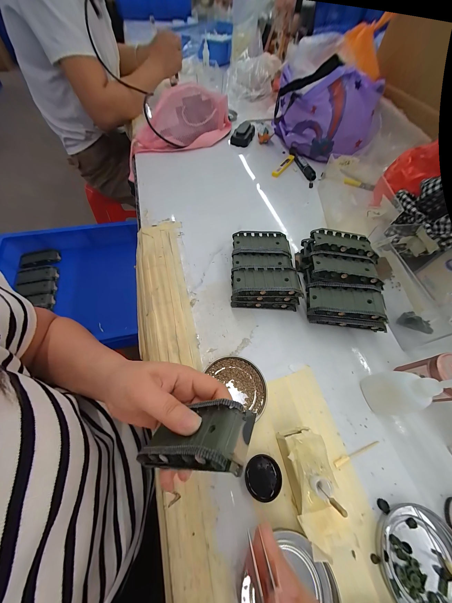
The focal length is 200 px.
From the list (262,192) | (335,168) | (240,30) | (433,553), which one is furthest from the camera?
(240,30)

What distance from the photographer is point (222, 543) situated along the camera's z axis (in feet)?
0.60

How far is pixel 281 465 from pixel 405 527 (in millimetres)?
122

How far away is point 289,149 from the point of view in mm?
558

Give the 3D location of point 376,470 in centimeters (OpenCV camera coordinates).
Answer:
(16.0, 18.0, 21.7)

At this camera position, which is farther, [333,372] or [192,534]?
[333,372]

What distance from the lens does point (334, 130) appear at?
47.5cm

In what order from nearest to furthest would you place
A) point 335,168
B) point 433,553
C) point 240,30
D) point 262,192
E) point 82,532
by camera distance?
point 82,532 < point 433,553 < point 335,168 < point 262,192 < point 240,30

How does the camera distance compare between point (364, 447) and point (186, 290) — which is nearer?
point (364, 447)

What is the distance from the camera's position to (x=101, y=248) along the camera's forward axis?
65.8 cm

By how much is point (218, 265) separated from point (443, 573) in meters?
0.40

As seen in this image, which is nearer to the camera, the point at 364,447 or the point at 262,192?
the point at 364,447

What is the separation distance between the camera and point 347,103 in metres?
0.45

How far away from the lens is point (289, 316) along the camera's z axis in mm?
306

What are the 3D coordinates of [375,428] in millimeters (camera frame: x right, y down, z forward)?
(173, 147, 236)

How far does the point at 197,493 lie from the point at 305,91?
0.75 meters

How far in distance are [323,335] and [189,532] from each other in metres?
0.26

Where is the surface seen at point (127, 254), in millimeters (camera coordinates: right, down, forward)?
(-335, -161, 690)

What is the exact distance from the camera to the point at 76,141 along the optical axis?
2.391 feet

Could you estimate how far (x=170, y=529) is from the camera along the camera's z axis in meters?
0.19

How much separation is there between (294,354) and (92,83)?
84.0 centimetres

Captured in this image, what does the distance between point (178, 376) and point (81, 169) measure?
1.00 metres

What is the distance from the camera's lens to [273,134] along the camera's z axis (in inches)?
22.77
